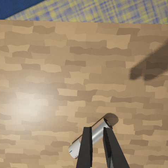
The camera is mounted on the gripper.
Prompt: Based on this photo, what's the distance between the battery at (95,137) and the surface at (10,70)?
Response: 15.3 cm

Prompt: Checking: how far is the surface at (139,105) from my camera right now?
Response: 21.6 cm

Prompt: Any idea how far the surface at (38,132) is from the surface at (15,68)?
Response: 10.2 cm

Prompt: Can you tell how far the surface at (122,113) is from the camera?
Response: 21.9 cm

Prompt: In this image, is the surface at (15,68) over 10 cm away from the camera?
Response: yes

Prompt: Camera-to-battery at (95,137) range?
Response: 20.5 cm

